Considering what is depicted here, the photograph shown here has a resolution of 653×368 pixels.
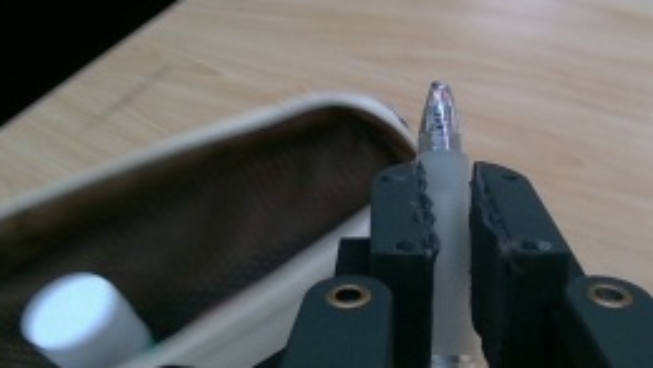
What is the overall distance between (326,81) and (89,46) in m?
0.871

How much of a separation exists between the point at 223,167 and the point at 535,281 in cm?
15.0

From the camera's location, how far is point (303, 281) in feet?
0.494

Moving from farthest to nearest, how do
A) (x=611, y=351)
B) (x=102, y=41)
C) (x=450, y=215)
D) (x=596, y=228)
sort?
(x=102, y=41)
(x=596, y=228)
(x=450, y=215)
(x=611, y=351)

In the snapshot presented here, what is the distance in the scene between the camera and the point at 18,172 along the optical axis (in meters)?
0.403

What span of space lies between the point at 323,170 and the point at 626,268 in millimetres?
147

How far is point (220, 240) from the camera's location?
8.75 inches

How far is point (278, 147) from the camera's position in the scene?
20.8 cm

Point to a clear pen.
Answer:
[442,119]

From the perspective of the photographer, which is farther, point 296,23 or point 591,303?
point 296,23

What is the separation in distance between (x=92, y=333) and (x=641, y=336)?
151 millimetres

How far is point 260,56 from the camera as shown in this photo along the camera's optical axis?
0.435 metres

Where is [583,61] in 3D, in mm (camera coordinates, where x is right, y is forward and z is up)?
(169, 341, 81)

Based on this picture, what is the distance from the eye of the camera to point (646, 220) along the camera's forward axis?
0.251 meters

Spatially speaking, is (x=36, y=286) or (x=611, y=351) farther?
(x=36, y=286)

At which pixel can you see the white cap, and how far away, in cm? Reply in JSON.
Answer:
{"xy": [81, 323], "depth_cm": 16.8}

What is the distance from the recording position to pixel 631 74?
322 mm

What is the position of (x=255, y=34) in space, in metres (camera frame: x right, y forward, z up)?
(-0.057, 0.462, 0.124)

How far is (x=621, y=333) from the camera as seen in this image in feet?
0.195
